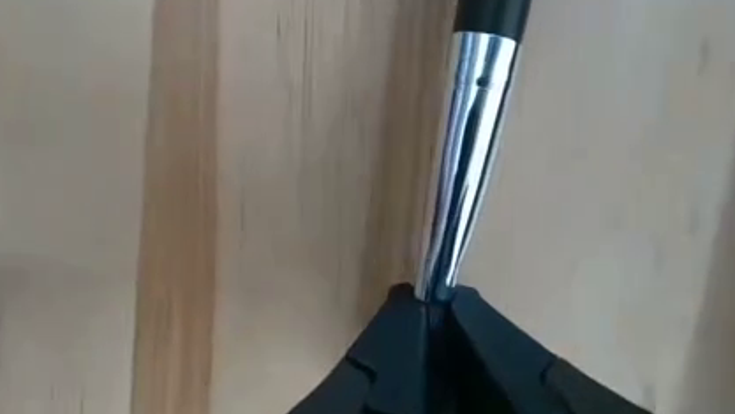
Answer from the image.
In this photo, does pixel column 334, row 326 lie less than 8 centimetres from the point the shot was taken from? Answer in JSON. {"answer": false}
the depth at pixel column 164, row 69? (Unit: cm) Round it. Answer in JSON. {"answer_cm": 11}
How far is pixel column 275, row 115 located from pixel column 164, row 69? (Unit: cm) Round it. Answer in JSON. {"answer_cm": 2}
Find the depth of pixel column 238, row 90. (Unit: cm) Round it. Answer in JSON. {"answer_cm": 11}
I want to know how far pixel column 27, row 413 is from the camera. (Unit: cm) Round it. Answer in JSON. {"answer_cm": 12}
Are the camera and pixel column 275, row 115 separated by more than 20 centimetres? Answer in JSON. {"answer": false}
